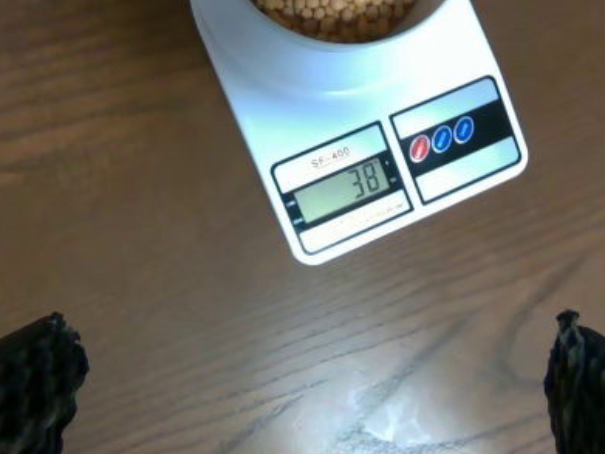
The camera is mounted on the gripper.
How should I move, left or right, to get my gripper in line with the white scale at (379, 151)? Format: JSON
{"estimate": "right"}
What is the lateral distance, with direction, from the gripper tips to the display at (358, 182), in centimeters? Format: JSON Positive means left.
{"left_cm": -2.2}
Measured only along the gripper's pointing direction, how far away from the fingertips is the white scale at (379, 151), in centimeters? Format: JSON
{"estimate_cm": 19.2}
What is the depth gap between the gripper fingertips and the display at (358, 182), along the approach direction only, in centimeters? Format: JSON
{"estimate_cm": 18.5}
